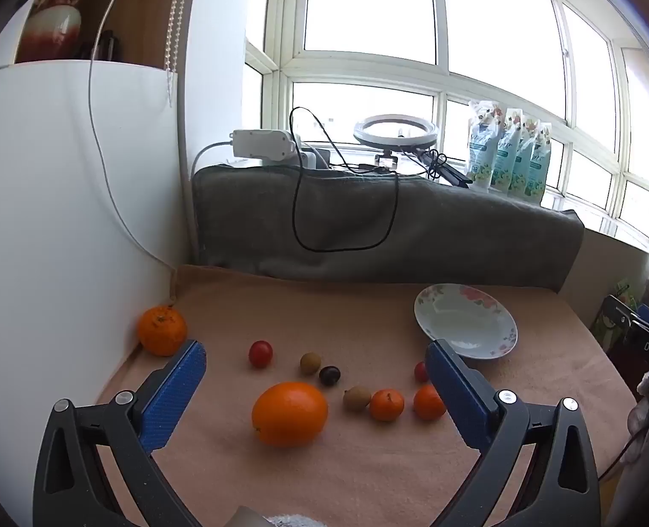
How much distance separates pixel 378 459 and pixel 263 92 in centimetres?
117.8

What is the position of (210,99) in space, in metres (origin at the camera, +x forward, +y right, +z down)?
(0.418, -0.228, -0.335)

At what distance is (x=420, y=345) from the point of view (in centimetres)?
34.3

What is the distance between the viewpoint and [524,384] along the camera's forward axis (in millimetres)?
259

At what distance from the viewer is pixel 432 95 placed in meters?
0.929

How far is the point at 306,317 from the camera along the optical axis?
38.9cm

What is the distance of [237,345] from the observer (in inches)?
12.89

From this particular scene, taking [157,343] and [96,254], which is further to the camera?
[157,343]

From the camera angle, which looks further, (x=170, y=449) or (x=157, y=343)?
(x=157, y=343)

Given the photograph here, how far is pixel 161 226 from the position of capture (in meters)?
0.354

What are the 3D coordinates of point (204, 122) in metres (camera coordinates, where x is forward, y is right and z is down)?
(0.420, -0.231, -0.277)

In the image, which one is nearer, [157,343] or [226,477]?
[226,477]

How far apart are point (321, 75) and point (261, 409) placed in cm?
116.3

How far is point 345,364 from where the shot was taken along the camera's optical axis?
0.314m

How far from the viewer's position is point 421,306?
0.383 metres

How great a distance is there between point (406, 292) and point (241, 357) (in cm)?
29.3

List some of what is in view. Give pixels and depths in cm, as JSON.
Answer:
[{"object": "big smooth orange", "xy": [290, 413], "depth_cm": 19.5}]

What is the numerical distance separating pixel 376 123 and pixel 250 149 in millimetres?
497
